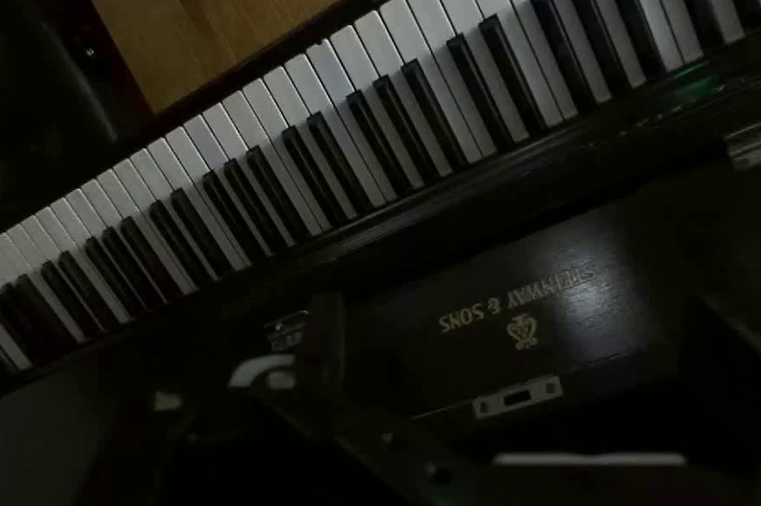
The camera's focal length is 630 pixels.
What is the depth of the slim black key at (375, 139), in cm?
53.5
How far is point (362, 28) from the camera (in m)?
0.51
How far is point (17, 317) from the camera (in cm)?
72.2
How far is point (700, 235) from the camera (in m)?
0.38
